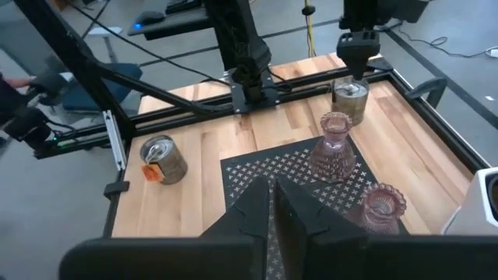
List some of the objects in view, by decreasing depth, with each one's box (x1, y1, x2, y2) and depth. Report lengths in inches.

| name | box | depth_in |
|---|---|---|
| blue chair | [61, 63, 142, 112] | 66.9 |
| black computer mouse | [135, 11, 165, 26] | 42.8 |
| black patterned mat | [221, 137, 377, 280] | 15.8 |
| pink glass vase | [309, 112, 356, 181] | 13.8 |
| pink glass vase | [349, 184, 407, 234] | 9.7 |

